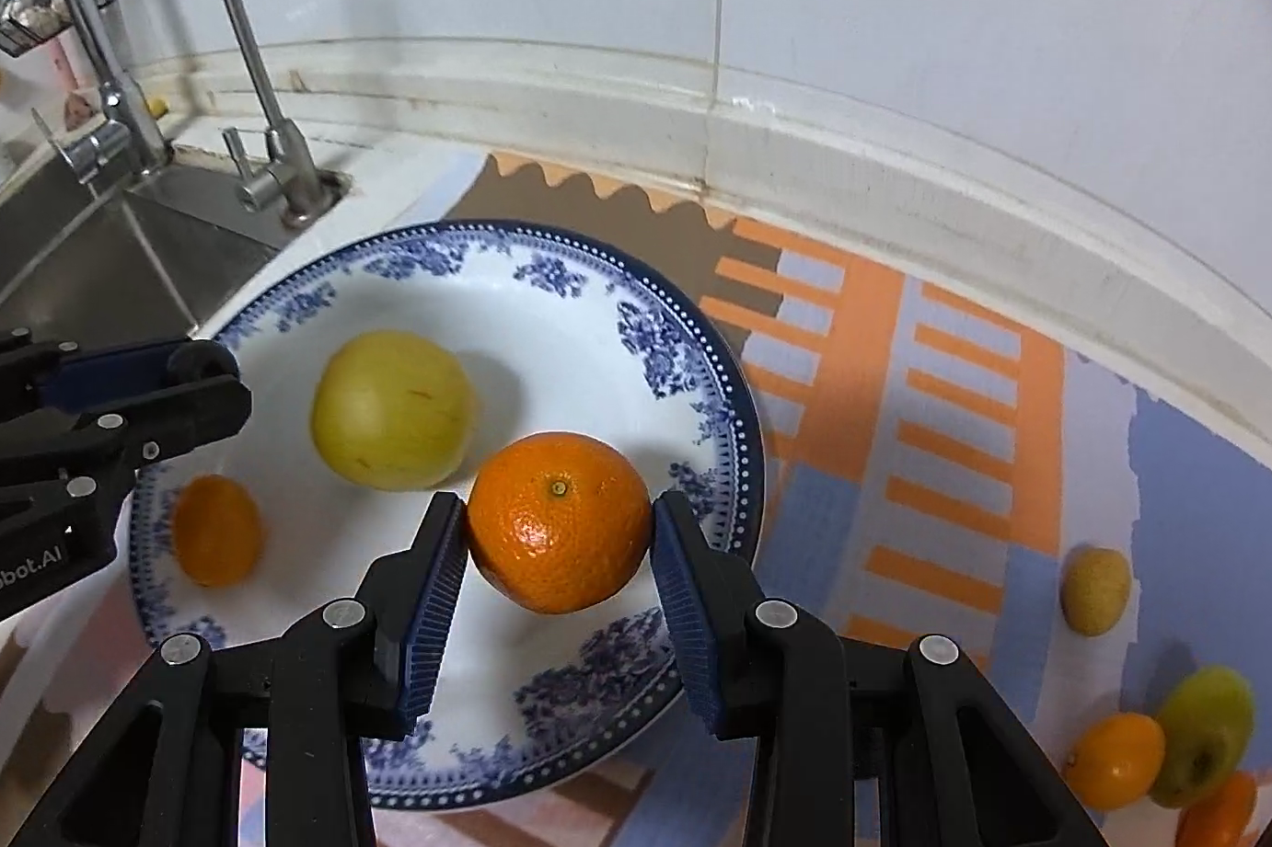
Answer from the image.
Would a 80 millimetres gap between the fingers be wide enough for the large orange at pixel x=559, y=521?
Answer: Yes
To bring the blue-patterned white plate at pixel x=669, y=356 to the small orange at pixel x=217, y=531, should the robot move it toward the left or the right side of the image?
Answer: Left
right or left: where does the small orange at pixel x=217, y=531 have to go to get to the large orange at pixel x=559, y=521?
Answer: Right
